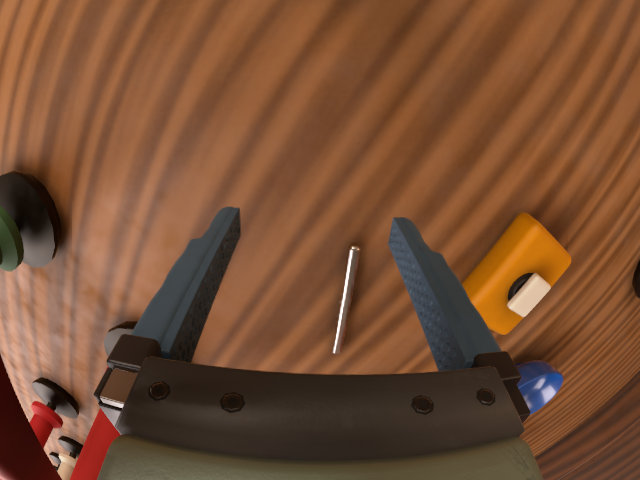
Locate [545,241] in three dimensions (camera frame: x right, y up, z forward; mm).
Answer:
(196, -1, 227)

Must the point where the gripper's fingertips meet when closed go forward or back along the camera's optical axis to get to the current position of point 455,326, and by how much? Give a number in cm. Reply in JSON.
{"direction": "back", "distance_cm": 7.7}

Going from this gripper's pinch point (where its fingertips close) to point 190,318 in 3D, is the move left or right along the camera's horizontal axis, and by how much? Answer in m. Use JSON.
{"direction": "left", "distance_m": 0.038}

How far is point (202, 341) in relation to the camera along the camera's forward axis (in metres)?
0.316

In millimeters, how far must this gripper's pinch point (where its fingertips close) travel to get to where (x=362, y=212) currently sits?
91

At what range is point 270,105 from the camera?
209 millimetres

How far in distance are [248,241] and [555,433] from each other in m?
0.871

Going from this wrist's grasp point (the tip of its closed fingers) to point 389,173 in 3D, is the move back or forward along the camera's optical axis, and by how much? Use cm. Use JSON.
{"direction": "forward", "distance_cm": 6.7}

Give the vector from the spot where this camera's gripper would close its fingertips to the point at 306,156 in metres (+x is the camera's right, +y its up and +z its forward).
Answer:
(-0.008, 0.054, 0.060)

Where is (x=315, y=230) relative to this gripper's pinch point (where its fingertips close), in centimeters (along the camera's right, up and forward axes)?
(-0.2, 0.0, 8.9)

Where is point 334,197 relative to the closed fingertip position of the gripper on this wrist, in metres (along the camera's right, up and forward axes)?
(0.013, 0.025, 0.076)

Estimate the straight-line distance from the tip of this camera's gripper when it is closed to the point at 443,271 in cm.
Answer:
7.4

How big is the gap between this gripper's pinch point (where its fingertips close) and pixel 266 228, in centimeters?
9.6

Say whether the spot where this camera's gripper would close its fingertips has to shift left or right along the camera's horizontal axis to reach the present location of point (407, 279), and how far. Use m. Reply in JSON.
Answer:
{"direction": "right", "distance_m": 0.040}

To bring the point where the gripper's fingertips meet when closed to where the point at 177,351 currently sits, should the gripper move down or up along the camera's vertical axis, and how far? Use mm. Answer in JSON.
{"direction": "down", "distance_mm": 38}

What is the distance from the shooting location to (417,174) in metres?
0.236

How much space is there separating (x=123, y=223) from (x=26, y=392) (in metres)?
0.612

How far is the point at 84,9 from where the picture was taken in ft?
0.512

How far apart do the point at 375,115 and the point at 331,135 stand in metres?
0.035

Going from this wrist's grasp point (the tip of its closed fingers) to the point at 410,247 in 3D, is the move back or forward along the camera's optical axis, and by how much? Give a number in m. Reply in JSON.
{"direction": "back", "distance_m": 0.032}
